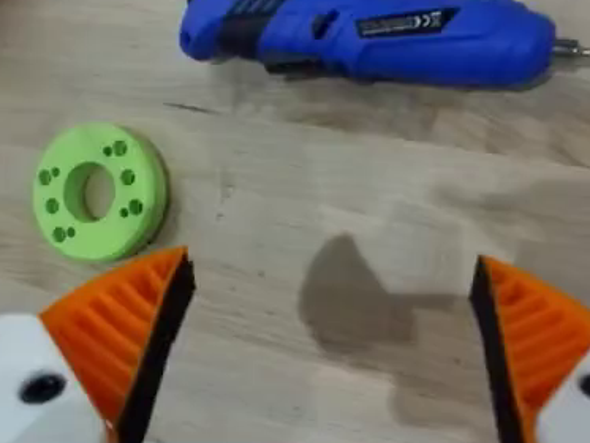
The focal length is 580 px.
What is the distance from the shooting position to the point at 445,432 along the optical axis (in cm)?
31.9

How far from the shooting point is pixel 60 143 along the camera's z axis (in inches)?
14.89

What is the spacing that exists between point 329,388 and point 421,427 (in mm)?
56

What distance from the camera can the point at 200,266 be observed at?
0.368 meters

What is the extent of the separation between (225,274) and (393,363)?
0.115 meters

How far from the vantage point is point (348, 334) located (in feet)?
1.109

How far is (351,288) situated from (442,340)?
0.059 meters

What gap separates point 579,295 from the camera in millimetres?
305

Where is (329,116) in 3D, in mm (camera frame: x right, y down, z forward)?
(21, -63, 349)

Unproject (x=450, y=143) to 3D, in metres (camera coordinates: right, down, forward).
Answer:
(0.088, -0.045, 0.328)

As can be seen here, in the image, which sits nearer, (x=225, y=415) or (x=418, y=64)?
(x=418, y=64)

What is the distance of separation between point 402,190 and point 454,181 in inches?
1.17

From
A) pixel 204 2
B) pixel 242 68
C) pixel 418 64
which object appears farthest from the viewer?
pixel 242 68

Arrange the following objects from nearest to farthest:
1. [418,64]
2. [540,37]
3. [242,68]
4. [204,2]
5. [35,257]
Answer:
[540,37]
[418,64]
[204,2]
[242,68]
[35,257]

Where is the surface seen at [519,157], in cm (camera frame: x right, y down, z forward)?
(12.4, -3.5, 31.6)

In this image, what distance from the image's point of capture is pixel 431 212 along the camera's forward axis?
32.8 centimetres

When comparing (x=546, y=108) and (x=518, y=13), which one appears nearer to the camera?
(x=518, y=13)

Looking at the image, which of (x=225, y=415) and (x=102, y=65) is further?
(x=102, y=65)

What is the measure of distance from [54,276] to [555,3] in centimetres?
35.5

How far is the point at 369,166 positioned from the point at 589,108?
12.2cm

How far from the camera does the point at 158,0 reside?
0.387m

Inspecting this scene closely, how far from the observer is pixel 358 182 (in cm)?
34.2

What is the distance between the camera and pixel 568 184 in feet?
1.012
